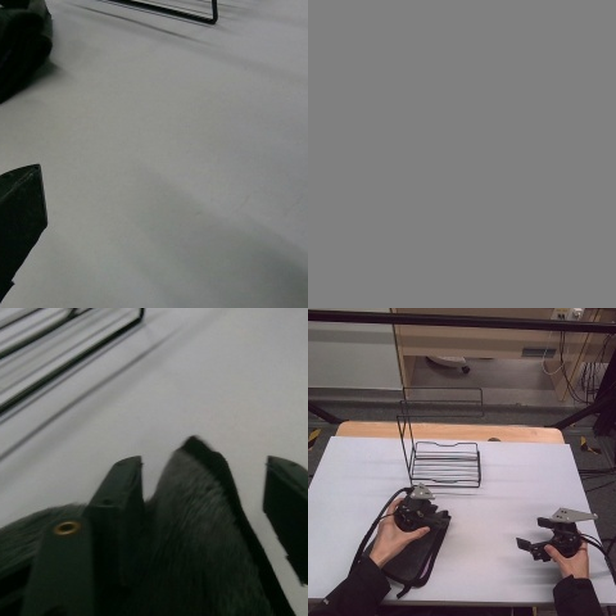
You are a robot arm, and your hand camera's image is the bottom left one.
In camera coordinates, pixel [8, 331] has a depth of 21 centimetres.
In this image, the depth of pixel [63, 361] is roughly 20 centimetres.
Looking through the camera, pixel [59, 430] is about 17 centimetres away.
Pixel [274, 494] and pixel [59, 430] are 13 centimetres apart.
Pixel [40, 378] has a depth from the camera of 19 centimetres.
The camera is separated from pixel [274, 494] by 9 centimetres.
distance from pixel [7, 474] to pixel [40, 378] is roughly 7 centimetres
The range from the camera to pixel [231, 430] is 18 centimetres.
